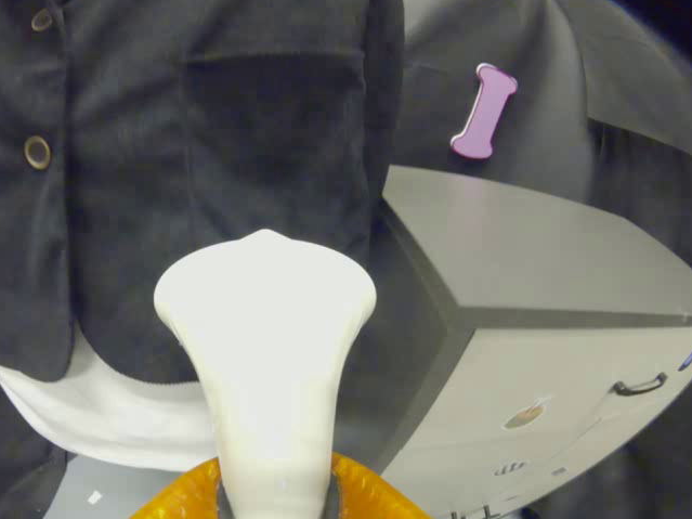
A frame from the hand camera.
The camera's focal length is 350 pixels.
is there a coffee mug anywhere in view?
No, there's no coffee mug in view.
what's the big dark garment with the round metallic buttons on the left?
a dark jacket
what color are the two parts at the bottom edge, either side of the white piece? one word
Orange
Check which of the spot at pixel (257, 392) and the spot at pixel (549, 314) is farther from the camera.
Farther: the spot at pixel (549, 314)
Based on this photo, what's the distance between the spot at pixel (394, 210) and the dark jacket near (187, 138)?
approx 165 millimeters
